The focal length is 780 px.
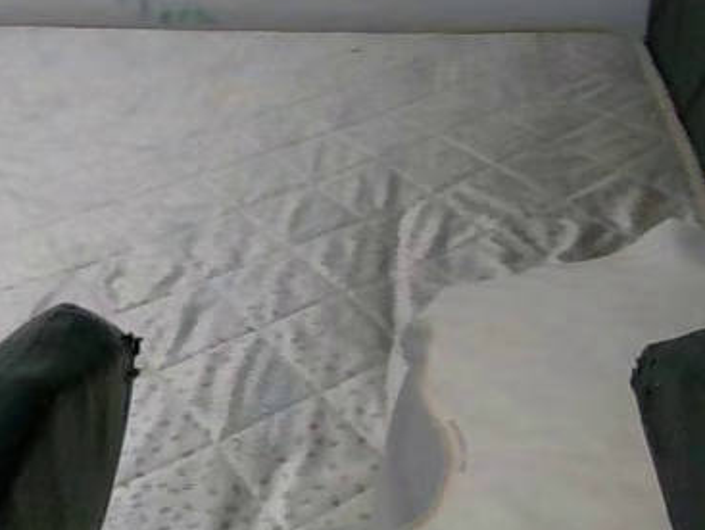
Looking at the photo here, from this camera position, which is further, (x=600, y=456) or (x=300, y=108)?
(x=300, y=108)

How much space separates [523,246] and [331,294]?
197mm

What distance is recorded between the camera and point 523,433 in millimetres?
376

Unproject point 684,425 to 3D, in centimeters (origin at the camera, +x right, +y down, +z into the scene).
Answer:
(4.0, 1.9, 9.4)

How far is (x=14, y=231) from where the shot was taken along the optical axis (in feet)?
2.680

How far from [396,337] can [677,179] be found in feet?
1.254

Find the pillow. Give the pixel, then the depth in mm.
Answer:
(607, 496), 339 mm

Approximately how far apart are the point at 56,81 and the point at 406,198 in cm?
59.6

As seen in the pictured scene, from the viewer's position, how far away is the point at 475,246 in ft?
2.538

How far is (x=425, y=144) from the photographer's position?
938 millimetres

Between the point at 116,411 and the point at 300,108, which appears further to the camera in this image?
the point at 300,108

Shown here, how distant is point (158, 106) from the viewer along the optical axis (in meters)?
1.049

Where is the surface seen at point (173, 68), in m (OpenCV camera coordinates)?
(-0.262, -0.285, 1.155)

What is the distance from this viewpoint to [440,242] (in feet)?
2.556

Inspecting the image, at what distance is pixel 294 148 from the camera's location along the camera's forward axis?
3.092 ft

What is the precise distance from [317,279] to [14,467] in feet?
2.207

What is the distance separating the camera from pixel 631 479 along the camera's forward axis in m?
0.347

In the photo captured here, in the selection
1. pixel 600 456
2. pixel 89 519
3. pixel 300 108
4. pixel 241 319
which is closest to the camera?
pixel 89 519
